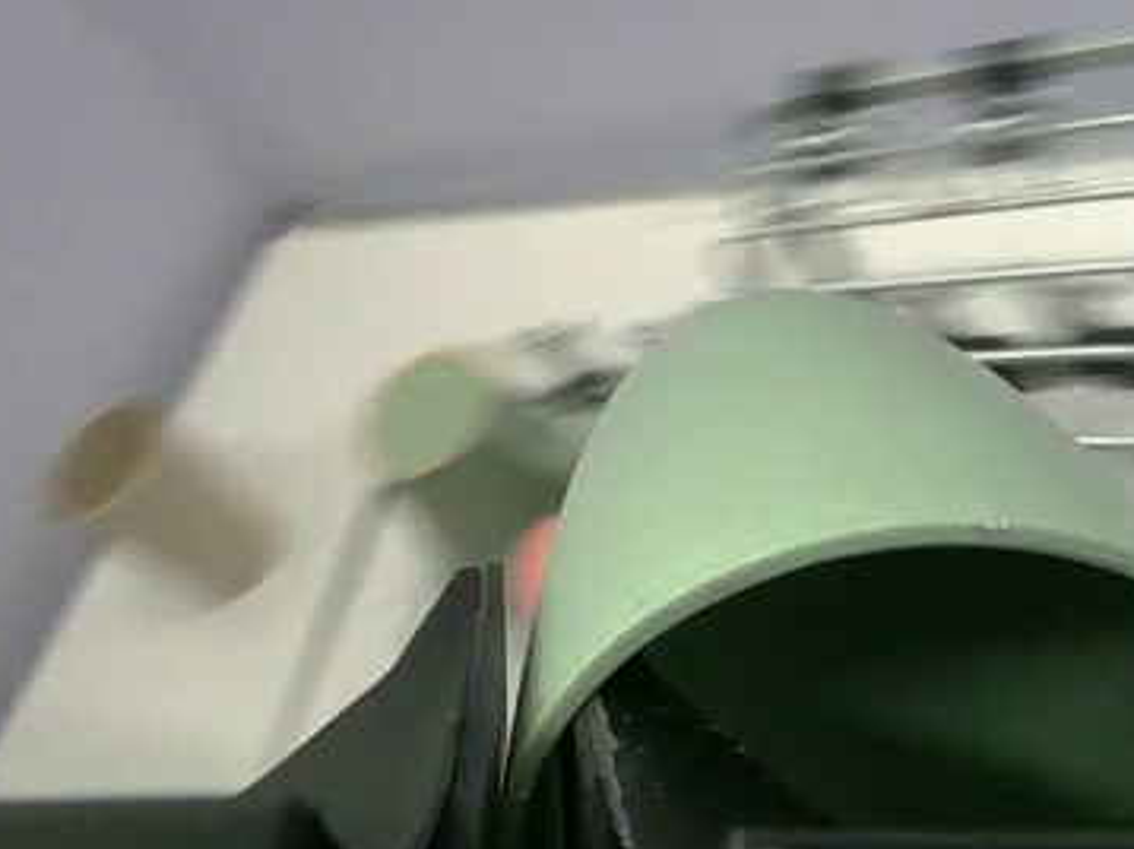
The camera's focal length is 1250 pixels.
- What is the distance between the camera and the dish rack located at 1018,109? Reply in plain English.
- 15.7in.
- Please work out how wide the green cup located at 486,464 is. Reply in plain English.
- Roughly 3.8in.
